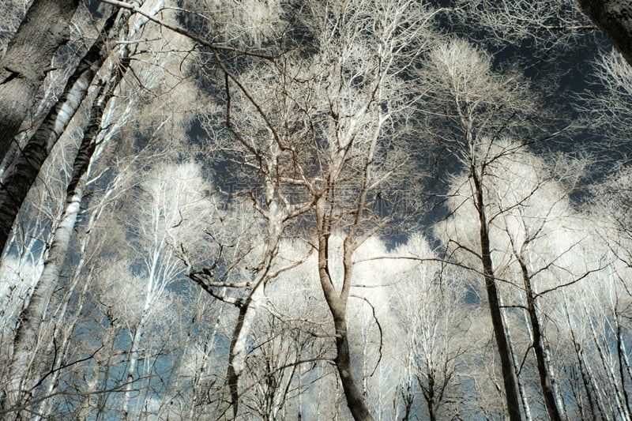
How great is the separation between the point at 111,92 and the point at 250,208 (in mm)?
3221

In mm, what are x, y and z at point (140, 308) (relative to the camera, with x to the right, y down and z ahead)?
(-5721, 3188, 10578)

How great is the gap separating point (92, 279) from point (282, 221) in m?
10.2

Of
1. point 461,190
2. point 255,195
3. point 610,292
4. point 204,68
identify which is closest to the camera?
point 204,68

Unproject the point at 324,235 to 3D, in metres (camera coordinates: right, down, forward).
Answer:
(0.07, 0.22, 2.80)

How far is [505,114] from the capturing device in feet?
15.0

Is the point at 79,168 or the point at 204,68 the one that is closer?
the point at 204,68

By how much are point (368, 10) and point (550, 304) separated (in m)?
10.1

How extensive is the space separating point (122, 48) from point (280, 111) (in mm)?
3118

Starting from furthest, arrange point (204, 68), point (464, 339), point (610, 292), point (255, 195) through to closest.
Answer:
1. point (464, 339)
2. point (610, 292)
3. point (255, 195)
4. point (204, 68)

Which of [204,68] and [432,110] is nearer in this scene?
[204,68]

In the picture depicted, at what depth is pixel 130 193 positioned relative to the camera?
9250 mm

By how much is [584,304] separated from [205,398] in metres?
11.9

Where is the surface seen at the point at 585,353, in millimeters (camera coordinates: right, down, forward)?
(8366, 4434, 10078)

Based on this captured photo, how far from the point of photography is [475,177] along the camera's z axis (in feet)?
12.0

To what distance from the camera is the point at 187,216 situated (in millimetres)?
10070

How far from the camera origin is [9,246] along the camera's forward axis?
7.53m

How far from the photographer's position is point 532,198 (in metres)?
8.16

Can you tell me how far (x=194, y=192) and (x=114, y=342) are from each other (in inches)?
274

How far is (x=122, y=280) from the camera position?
11406mm

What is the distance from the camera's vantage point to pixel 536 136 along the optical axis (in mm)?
4422

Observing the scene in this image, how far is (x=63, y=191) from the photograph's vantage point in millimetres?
7398

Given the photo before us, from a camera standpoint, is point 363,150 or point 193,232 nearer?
point 363,150
